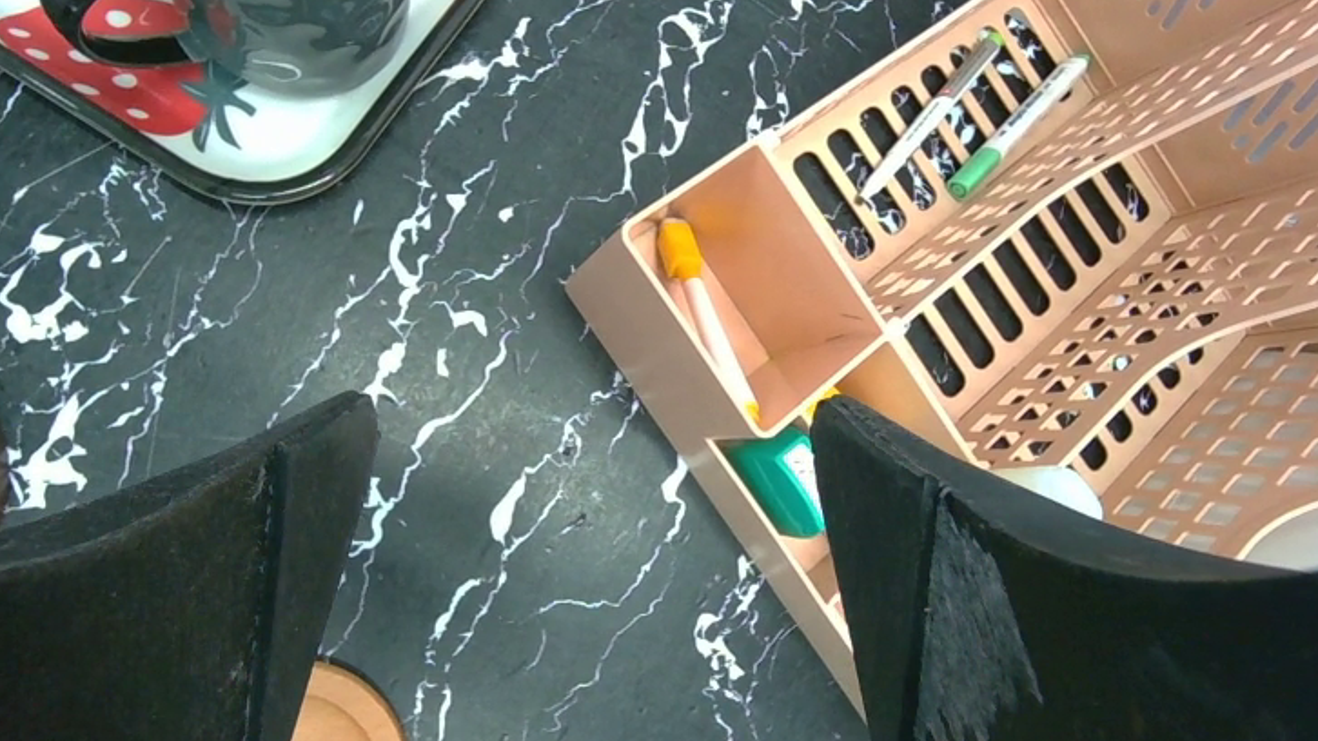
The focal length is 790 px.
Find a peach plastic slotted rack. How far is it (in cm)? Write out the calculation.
Location: (1122, 320)
Opposite edges: (938, 26), (1273, 525)
Size in pixels = sqrt((1273 - 938)^2 + (525 - 26)^2) = 601 px
Physical size ≈ 27.3 cm
Distance = focal length * physical size / size in pixels = 790 * 27.3 / 601 = 35.9 cm
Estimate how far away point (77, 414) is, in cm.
27.5
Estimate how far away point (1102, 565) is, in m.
0.07
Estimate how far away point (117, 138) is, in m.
0.28
